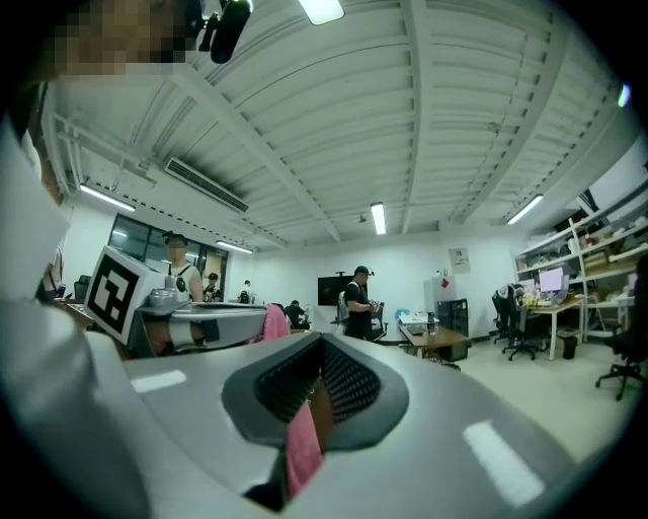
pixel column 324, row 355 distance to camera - 9.7 cm
